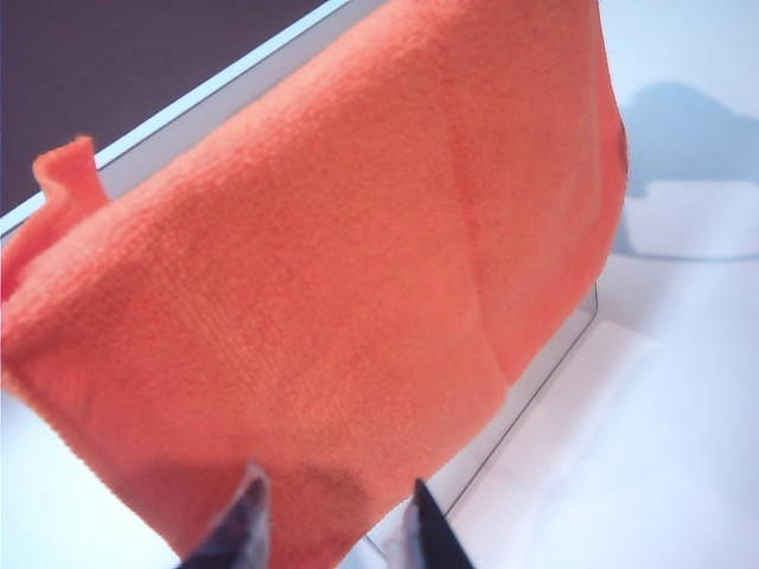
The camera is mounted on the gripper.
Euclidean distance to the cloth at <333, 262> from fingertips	6.9 cm.
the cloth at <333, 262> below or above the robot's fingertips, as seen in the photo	Above.
